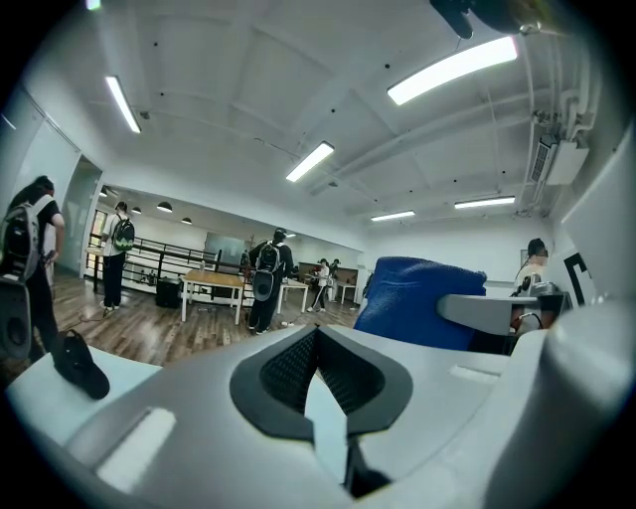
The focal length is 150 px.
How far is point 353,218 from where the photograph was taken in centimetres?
523.1

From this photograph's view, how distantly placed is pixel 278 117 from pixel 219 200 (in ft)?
6.954

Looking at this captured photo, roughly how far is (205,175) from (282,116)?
2110mm

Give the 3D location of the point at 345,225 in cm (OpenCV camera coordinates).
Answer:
(99.8, -87.3, 500.8)

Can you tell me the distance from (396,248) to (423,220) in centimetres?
125.4

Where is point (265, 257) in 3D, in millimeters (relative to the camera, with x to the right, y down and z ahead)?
(-780, 114, 2250)

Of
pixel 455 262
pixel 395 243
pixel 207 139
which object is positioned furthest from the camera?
pixel 395 243

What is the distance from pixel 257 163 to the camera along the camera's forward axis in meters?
3.253

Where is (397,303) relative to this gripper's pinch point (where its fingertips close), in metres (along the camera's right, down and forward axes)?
(0.089, 0.010, 0.049)

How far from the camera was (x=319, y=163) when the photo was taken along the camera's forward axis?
3.048m

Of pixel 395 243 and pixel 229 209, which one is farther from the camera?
pixel 395 243

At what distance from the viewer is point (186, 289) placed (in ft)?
6.003

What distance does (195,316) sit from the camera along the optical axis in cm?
204.3

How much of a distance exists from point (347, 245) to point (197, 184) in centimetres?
459.1

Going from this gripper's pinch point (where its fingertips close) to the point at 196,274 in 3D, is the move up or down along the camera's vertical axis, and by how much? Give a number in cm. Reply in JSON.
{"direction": "down", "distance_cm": 37.3}

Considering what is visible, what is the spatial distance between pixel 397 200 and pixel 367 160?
159.5cm

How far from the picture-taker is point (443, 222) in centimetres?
349.6

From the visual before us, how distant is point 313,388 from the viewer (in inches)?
19.83

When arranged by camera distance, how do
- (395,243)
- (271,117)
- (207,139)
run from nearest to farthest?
(271,117), (207,139), (395,243)

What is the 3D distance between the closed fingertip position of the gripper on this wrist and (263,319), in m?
2.521

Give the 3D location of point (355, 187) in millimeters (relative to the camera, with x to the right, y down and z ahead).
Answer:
(1005, -1627, 3605)

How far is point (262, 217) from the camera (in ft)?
11.523

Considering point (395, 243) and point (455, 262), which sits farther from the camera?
point (395, 243)

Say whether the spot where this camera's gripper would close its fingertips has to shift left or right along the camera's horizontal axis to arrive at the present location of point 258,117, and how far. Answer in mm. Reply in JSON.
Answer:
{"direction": "left", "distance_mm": 1015}

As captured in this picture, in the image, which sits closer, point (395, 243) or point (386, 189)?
point (386, 189)

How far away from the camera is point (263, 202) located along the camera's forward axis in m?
3.515

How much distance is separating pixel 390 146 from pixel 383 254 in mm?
3507
